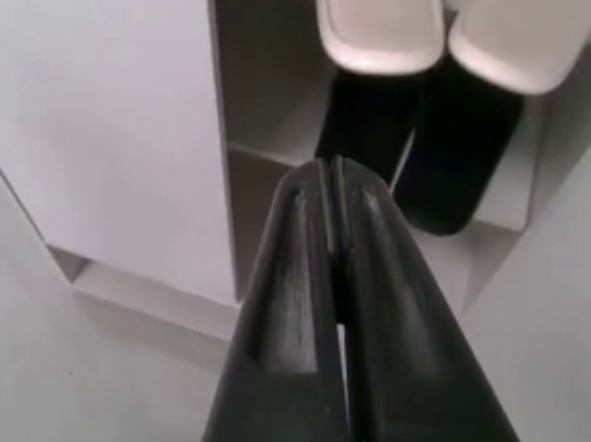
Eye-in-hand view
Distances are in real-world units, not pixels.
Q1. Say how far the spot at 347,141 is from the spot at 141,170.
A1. 21.1 cm.

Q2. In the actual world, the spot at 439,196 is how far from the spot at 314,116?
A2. 15.1 cm.

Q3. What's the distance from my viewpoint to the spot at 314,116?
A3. 63.1 cm.

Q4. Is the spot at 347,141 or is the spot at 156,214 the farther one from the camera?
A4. The spot at 156,214.

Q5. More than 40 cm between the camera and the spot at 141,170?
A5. Yes.

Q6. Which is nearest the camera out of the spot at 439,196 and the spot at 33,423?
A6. The spot at 439,196.

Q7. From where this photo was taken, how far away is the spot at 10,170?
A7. 71.5 cm.

